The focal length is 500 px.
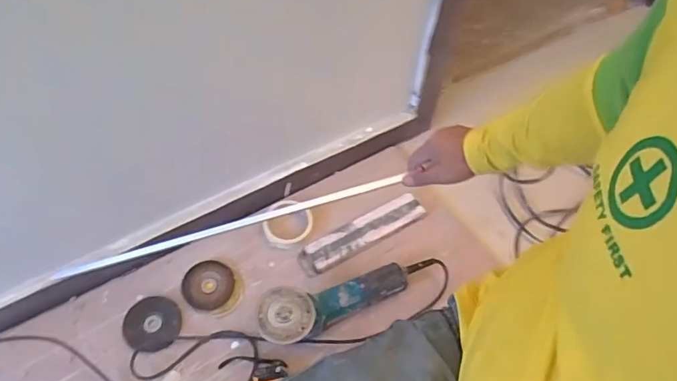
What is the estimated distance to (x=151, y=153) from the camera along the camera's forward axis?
1.011 metres

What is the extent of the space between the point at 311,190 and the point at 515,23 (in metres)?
0.726

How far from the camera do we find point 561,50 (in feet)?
4.335

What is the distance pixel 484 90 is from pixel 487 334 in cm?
97.3

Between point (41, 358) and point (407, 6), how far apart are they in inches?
34.34

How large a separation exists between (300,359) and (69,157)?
57.7cm

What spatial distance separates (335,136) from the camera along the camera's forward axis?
109.6 centimetres

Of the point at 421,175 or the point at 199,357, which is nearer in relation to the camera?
the point at 421,175

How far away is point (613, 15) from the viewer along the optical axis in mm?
1367

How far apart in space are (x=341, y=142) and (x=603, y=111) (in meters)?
0.608

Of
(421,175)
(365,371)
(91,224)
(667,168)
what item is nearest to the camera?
(667,168)

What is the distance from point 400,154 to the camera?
3.657ft

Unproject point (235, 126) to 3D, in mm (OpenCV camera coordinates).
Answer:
(-216, -133, 1035)

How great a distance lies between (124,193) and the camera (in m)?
1.025

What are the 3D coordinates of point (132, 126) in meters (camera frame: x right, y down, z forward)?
(-0.406, -0.126, 0.971)

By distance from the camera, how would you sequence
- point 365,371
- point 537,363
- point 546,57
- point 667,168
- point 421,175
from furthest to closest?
point 546,57, point 421,175, point 365,371, point 537,363, point 667,168

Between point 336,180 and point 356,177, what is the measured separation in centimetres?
4.4

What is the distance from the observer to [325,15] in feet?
2.904

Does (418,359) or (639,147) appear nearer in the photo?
(639,147)

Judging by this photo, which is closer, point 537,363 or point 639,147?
point 639,147

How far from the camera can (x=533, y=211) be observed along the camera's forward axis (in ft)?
3.400

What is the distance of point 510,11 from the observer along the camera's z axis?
130.7cm

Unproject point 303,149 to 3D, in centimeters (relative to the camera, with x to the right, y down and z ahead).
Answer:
(-7.8, -8.9, 109.9)
